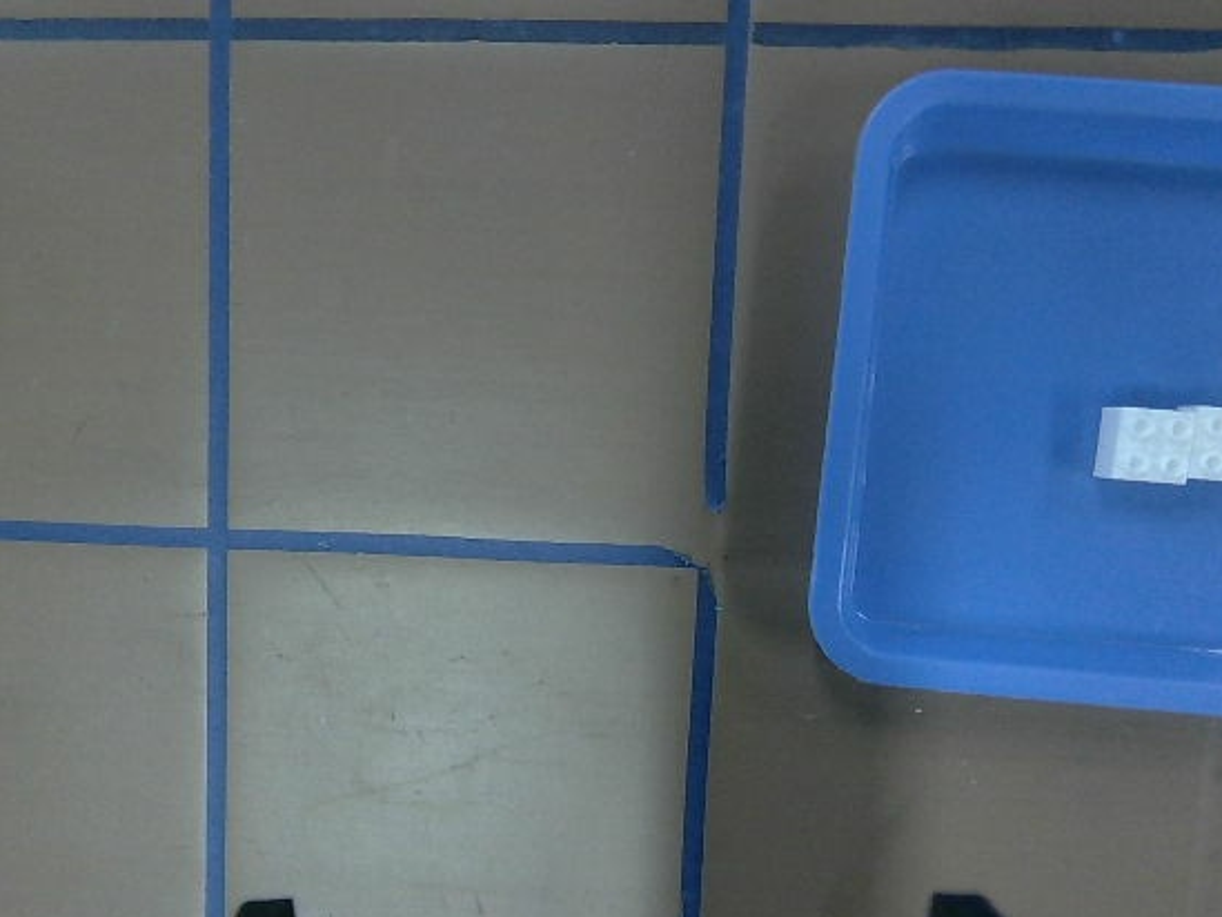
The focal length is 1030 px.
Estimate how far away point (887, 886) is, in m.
0.505
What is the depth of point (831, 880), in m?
0.507
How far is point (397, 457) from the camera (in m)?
0.501
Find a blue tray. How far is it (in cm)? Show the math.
Location: (1045, 272)
Endpoints: (1024, 695), (1067, 78)
Span in the image = √((1067 − 1024)² + (695 − 78)²) = 618 px
Actual span ≈ 26.5 cm
Distance = focal length × actual span ÷ span in the image = 1030 × 26.5 ÷ 618 = 44.2 cm
